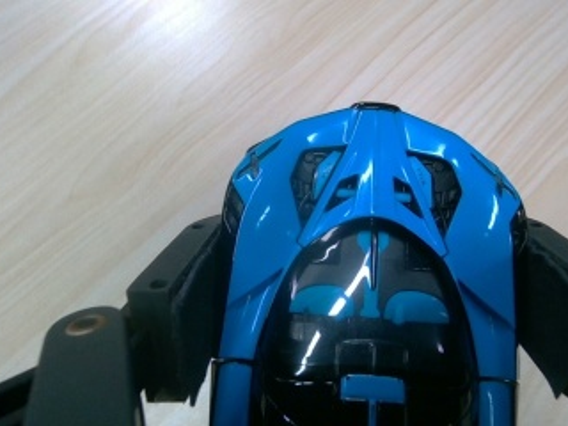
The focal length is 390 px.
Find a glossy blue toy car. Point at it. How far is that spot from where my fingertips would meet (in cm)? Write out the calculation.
Where the fingertips would meet: at (358, 239), depth ≈ 11.4 cm
Glossy blue toy car: at (373, 212), depth ≈ 7.7 cm
Forward = object depth − fingertip depth = 7.7 − 11.4 = -3.7 cm
Right of the fingertips ≈ 0.0 cm
Down from the fingertips ≈ -0.8 cm
Distance = √(forward² + right² + down²) = √((-3.7)² + 0.0² + (-0.8)²) = 3.8 cm
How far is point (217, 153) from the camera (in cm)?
18.7
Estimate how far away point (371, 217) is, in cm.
7.7
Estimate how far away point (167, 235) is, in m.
0.17
